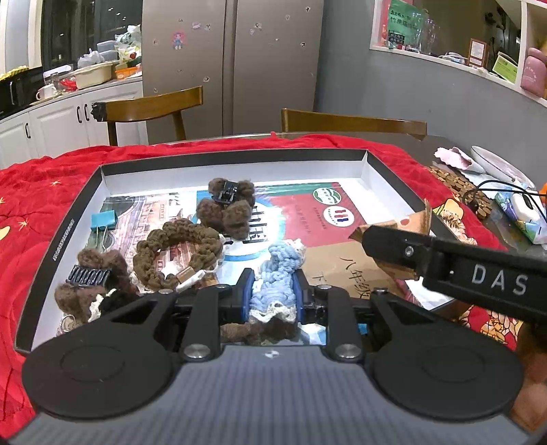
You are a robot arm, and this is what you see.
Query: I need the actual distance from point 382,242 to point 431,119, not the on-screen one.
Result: 35.5 in.
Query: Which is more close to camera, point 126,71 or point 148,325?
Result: Point 148,325.
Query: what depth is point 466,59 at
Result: 23.8 in.
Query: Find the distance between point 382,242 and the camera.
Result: 5.1 in.
